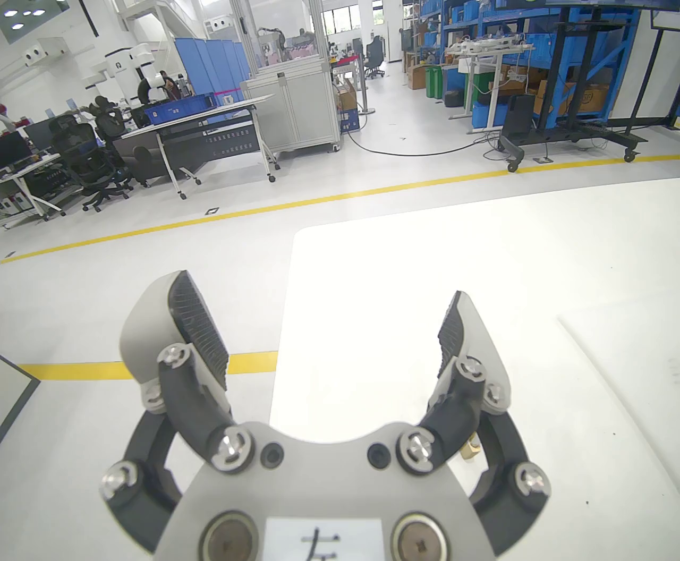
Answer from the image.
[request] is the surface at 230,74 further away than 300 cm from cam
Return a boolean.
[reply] true
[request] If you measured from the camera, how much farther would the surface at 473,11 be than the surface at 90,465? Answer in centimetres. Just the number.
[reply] 220
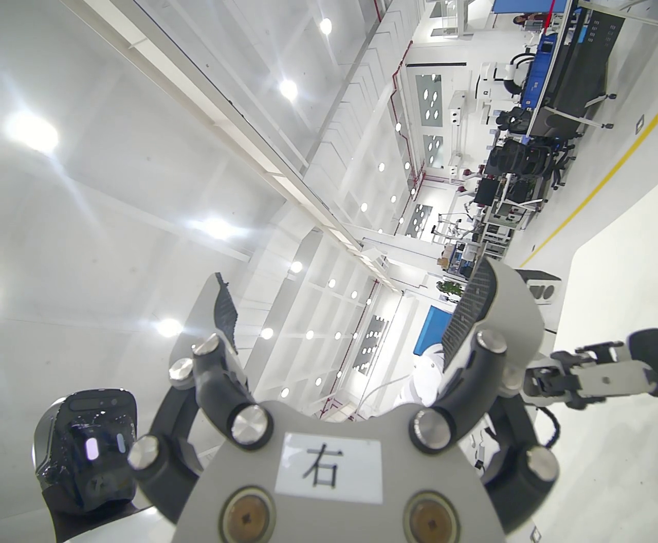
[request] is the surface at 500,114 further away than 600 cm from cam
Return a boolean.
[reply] false
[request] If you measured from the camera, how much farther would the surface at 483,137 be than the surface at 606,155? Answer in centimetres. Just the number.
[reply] 415
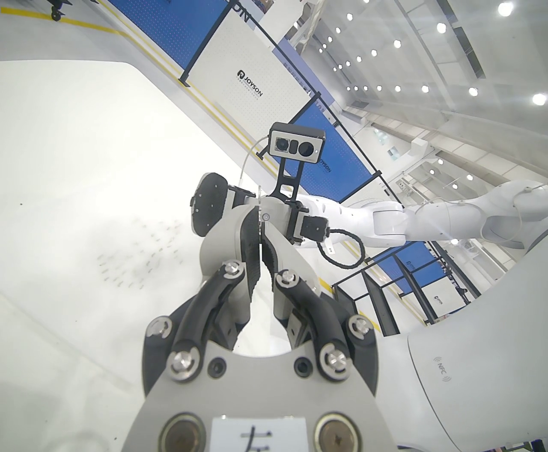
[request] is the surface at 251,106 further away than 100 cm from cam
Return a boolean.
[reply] true
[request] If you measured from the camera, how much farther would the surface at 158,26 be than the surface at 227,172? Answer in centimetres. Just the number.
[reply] 168
